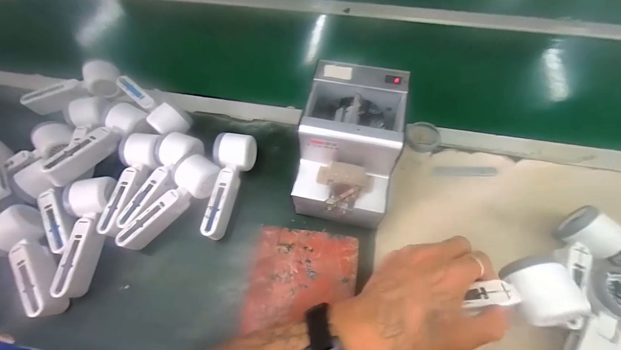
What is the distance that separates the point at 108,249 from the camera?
398 mm

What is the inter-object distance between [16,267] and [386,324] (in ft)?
1.459

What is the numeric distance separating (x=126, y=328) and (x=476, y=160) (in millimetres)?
569

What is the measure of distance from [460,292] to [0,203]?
1.866 feet

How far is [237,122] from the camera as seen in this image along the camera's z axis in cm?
50.2

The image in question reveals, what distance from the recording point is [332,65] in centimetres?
36.7

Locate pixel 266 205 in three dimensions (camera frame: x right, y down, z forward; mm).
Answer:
(-71, 49, 447)

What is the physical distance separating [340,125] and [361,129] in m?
0.024

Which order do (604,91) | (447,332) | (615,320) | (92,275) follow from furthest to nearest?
(604,91), (92,275), (615,320), (447,332)

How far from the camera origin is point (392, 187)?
0.433 metres

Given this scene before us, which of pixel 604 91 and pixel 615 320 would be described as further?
pixel 604 91

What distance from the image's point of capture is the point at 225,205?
1.328 feet

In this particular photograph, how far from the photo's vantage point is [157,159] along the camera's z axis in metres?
0.433

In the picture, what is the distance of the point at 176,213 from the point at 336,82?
0.987ft

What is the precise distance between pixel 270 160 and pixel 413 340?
13.13 inches

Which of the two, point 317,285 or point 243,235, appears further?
point 243,235

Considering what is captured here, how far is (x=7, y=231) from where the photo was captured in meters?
0.371

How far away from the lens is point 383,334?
9.04 inches

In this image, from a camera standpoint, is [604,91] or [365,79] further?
[604,91]

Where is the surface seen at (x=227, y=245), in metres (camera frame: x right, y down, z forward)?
(-0.126, 0.107, 0.423)

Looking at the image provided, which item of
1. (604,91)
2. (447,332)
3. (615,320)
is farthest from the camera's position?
(604,91)

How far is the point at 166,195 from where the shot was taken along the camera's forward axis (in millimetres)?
398

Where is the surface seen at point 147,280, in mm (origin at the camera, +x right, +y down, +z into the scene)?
(-233, 151, 397)
